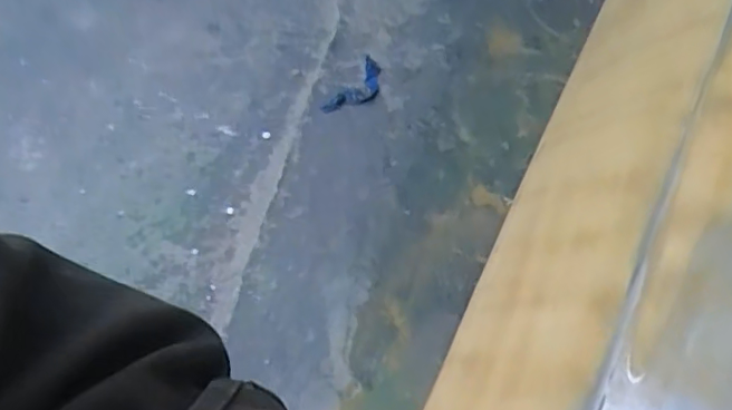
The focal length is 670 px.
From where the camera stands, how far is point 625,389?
0.340 metres

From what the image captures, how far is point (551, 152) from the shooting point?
550 millimetres

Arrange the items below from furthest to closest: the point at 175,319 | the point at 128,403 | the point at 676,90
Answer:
1. the point at 676,90
2. the point at 175,319
3. the point at 128,403

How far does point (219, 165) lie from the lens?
1.435 meters

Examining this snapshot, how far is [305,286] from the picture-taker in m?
1.293

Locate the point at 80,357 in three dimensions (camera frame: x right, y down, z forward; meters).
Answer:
(-0.100, 0.053, 0.234)

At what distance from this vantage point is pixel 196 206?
1397 millimetres

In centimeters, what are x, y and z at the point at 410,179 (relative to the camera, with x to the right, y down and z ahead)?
(9.2, -5.3, 139.5)

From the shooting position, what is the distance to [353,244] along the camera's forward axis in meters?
1.329

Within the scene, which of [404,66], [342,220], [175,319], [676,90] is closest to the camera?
[175,319]

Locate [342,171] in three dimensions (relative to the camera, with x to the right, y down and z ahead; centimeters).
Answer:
(-5.1, -7.2, 140.6)

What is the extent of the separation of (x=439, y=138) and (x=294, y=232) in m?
0.359

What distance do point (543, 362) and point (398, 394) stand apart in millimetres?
870

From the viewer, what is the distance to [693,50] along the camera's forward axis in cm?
43.3

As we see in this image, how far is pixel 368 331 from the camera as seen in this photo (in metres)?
1.250

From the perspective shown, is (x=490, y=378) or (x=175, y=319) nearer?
(x=175, y=319)

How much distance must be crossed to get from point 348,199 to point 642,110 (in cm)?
97.8

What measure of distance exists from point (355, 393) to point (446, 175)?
0.480 m

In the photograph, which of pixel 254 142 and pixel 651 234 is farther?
pixel 254 142

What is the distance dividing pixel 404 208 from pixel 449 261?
149 mm

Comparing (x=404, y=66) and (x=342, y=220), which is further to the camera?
(x=404, y=66)

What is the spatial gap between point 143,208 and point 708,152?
120.0 cm

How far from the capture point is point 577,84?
593 mm
